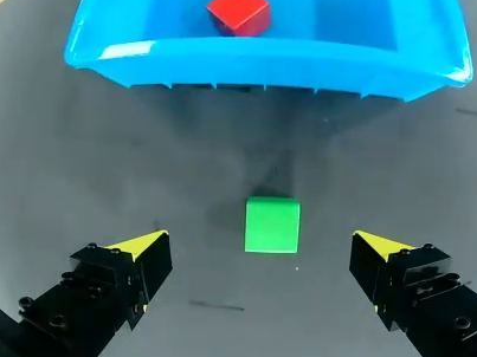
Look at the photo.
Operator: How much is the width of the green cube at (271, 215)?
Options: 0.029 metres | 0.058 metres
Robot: 0.029 metres
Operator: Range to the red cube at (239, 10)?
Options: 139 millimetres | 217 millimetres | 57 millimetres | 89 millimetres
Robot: 139 millimetres
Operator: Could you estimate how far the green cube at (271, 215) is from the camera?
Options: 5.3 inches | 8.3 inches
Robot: 5.3 inches
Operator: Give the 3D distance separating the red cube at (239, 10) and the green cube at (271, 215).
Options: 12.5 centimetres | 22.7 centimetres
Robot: 12.5 centimetres
